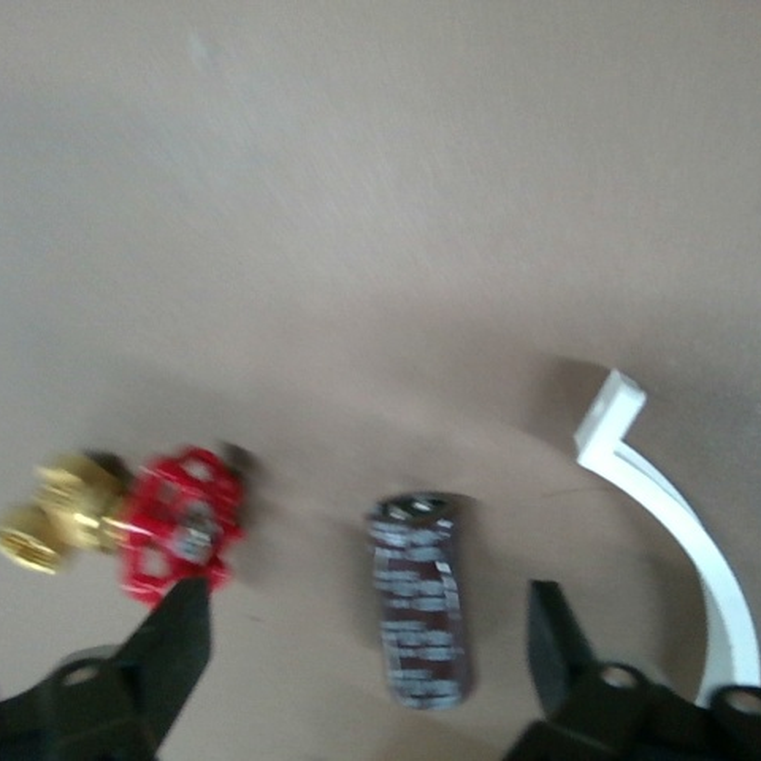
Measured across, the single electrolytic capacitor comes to 25 mm.
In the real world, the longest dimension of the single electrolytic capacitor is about 64 mm.
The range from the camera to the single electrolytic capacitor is 179 mm.
